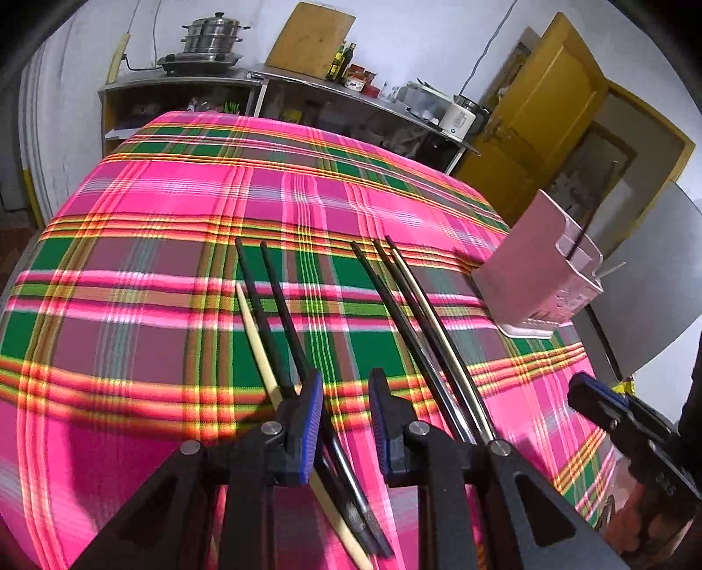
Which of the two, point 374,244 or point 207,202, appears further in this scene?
point 374,244

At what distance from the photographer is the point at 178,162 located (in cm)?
23.1

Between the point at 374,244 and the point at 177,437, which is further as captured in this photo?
the point at 374,244

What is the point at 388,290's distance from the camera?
0.740 feet

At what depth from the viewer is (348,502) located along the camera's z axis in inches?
4.68

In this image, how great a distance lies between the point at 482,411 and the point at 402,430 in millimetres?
150

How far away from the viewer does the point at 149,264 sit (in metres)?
0.153

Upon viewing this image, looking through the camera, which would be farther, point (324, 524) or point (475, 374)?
point (475, 374)

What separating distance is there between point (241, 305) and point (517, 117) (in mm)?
1747

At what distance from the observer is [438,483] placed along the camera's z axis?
5.3 centimetres

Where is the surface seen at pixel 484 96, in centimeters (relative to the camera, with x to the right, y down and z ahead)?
(91.5, -141.7, 121.8)

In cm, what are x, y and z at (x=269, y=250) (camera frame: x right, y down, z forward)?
(-6.3, -4.5, 20.6)

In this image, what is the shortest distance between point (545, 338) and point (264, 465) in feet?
1.267

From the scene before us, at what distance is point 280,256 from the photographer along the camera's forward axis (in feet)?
0.677

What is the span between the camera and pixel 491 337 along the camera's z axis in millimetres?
249

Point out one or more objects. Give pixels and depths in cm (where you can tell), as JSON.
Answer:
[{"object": "pink plaid tablecloth", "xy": [154, 211], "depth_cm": 17.9}, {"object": "yellow door", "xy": [544, 114]}]

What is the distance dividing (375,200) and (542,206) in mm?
200

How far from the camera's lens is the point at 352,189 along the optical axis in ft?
1.031
